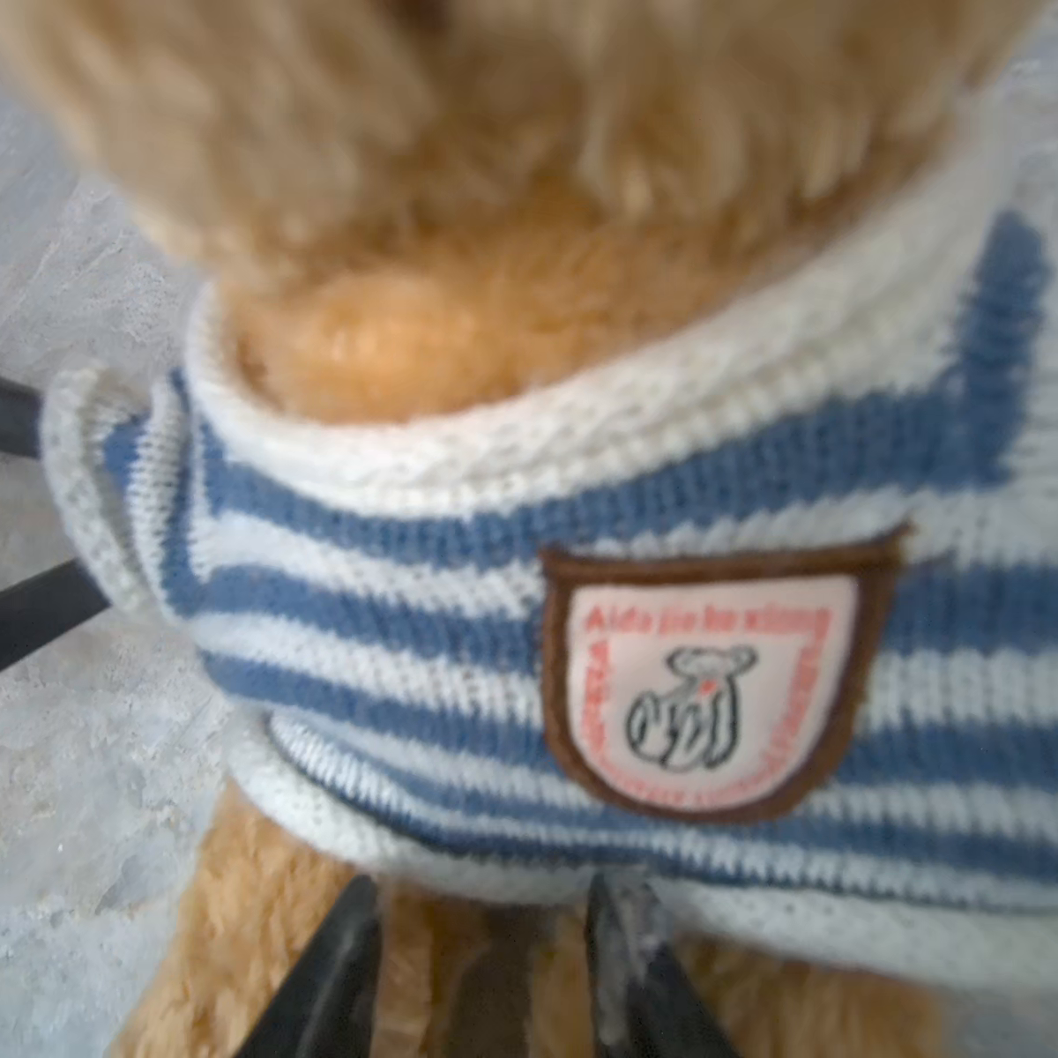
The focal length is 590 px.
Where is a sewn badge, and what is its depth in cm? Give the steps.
Position in the image: (707, 659)
Opposite edges: (542, 691), (867, 674)
Size in pixels = √((867 − 542)² + (691 − 674)²) = 325 px
Real size ≈ 3.3 cm
Distance from the camera = focal length × real size / size in pixels = 590 × 3.3 / 325 = 6.0 cm
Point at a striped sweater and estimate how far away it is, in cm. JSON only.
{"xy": [977, 383], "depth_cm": 5.4}
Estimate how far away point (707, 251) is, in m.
0.052
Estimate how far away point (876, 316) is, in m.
0.052
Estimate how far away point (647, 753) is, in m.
0.067
